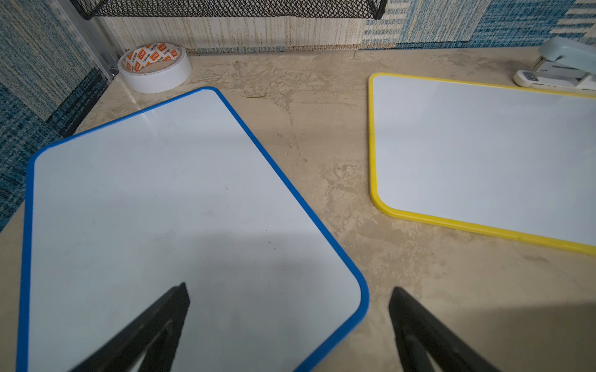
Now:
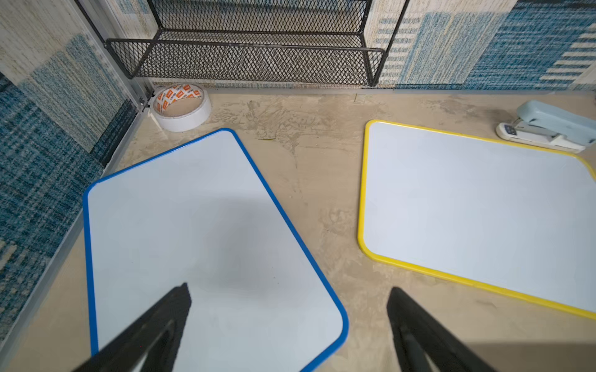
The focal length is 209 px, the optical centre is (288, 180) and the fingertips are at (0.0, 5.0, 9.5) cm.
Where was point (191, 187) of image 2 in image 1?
[165, 146]
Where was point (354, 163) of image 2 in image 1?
[359, 117]
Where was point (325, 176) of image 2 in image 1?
[326, 130]
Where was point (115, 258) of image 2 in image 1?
[62, 231]
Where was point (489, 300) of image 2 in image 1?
[540, 255]
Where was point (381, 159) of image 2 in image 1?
[390, 111]
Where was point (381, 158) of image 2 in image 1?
[390, 109]
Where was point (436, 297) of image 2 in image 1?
[474, 255]
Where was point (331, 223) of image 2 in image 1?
[337, 179]
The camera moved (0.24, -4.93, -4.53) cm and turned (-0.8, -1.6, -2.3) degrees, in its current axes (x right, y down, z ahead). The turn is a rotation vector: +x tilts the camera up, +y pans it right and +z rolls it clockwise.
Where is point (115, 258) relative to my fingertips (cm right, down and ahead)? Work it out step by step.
In image 1: (62, 231)
Lens distortion: small
Without the rotation = (62, 231) rotated by (0.8, 1.6, 2.3) degrees = (73, 218)
Parallax in x = 73 − 115 = -42 px
Pixels from centre = 73 − 288 = -215 px
Depth = (focal length × move right − pixels from centre × move ahead) / parallax = (209 × 0.24 − (-215) × (-4.53)) / (-42) = (50.16 − 973.95) / (-42) = -923.79 / (-42) = 22.0 cm
Right of the camera ≈ -18.2 cm
Down from the camera ≈ 7.7 cm
Offset = (right, down, depth) − fingertips = (-18.2, 7.7, 22.0) − (0.0, 5.0, 9.5) = (-18.2, 2.7, 12.5) cm
Between the fingers? no
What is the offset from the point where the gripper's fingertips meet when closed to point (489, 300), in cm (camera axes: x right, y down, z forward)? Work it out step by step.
In image 1: (540, 255)
Lens distortion: small
Without the rotation = (540, 255) rotated by (0.8, 1.6, 2.3) degrees = (550, 265)
Parallax in x = 550 − 489 = 61 px
Pixels from centre = 550 − 288 = 262 px
Depth = (focal length × move right − pixels from centre × move ahead) / parallax = (209 × 0.24 − 262 × (-4.53)) / 61 = (50.16 − (-1186.86)) / 61 = 1237.02 / 61 = 20.3 cm
Right of the camera ≈ 19.6 cm
Down from the camera ≈ 11.0 cm
Offset = (right, down, depth) − fingertips = (19.6, 11.0, 20.3) − (0.0, 5.0, 9.5) = (19.6, 6.0, 10.8) cm
Between the fingers? no
